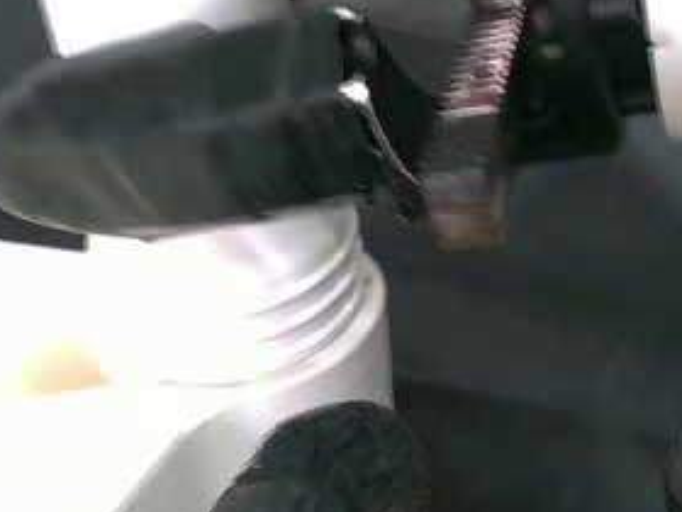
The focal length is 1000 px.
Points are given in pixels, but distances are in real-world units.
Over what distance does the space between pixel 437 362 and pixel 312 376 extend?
62mm

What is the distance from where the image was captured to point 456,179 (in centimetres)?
11.3

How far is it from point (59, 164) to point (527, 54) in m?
0.064

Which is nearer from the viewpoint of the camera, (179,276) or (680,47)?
(680,47)

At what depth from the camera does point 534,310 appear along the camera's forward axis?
24.0cm

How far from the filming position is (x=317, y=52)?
12.4 cm

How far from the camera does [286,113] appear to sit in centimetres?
12.2

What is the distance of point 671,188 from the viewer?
27.0cm

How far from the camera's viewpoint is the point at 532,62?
0.434ft

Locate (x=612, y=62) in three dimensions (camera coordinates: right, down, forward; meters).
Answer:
(0.036, -0.025, 0.129)

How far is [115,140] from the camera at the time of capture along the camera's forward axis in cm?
13.4

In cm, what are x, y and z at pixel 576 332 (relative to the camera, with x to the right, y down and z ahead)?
(5.6, 1.8, 23.2)

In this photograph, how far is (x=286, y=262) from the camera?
0.165 metres

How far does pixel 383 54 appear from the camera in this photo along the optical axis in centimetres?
12.9

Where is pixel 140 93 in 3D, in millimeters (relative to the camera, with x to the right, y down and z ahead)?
(-25, -20, 134)

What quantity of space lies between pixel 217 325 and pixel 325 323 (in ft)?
0.061

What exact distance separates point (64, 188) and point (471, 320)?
12.2 cm

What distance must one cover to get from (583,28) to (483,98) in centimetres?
1.7

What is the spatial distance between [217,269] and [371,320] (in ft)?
0.109

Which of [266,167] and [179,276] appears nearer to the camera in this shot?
[266,167]

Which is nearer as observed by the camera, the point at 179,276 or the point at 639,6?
the point at 639,6
